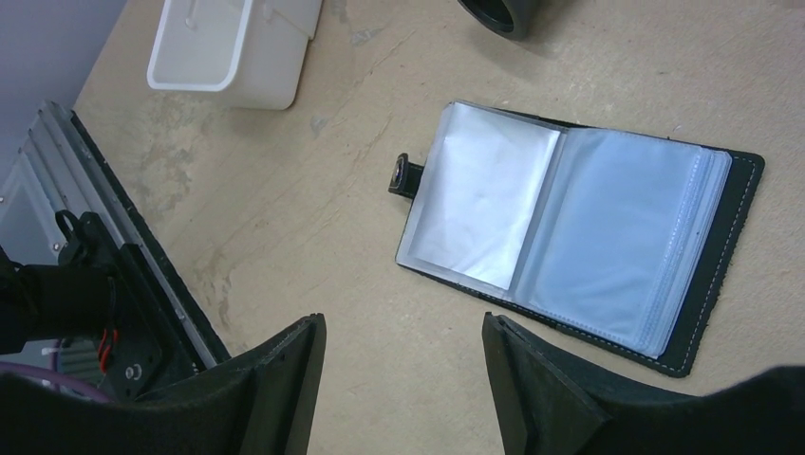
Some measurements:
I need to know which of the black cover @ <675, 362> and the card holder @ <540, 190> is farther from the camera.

the card holder

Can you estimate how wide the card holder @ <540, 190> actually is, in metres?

0.099 m

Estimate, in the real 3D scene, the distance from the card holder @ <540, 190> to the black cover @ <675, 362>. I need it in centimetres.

10.0 cm

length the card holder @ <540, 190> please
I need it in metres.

0.149 m

